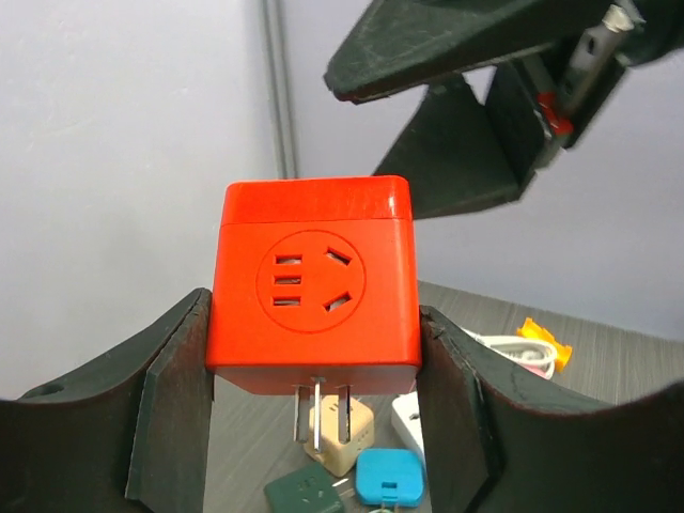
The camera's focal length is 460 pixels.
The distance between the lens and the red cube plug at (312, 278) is 129 mm.
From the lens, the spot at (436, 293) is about 748 mm away.
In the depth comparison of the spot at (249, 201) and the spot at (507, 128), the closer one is the spot at (249, 201).
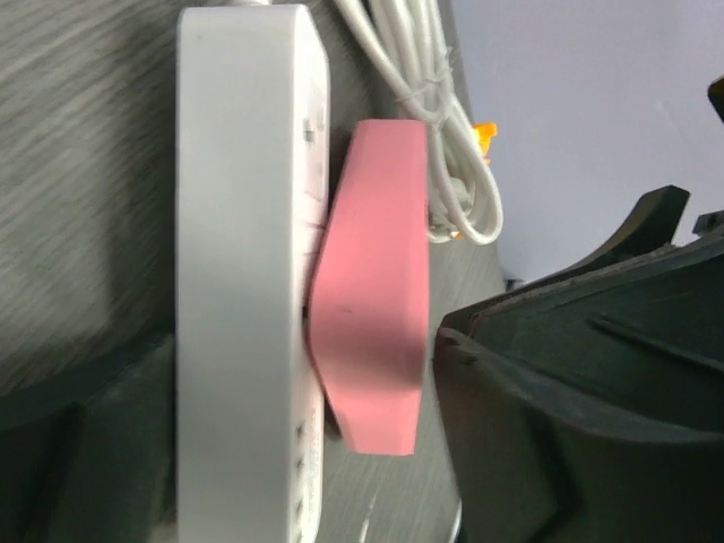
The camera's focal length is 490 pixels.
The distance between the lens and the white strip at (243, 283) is 118 mm.
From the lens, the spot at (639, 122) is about 404 mm away.
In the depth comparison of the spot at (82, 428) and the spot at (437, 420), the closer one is the spot at (82, 428).
